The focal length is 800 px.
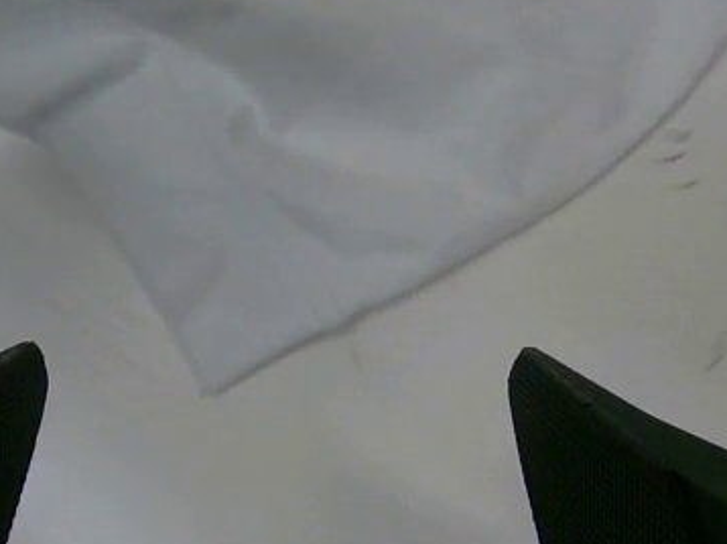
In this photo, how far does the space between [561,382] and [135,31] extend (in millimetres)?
319

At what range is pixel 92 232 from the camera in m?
0.37

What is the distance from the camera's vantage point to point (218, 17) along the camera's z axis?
14.84 inches

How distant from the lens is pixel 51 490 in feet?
1.19

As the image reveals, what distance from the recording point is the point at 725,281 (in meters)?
0.37

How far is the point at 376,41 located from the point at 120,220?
0.15 meters

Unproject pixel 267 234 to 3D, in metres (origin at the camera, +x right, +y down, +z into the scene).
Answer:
(-0.045, -0.018, 0.370)

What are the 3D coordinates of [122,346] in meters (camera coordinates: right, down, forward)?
(-0.113, 0.035, 0.368)

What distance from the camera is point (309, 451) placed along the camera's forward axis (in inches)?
14.30

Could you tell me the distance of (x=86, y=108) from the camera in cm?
37.5

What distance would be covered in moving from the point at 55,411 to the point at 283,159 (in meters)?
0.16

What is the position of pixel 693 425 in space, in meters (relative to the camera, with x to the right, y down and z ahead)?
(0.145, 0.067, 0.361)

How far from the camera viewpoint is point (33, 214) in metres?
0.37

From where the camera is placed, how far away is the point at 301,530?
0.36 m

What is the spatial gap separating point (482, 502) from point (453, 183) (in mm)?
144

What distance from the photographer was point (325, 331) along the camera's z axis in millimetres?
367

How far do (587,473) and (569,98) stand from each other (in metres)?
0.29

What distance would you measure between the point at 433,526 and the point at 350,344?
8.9 cm
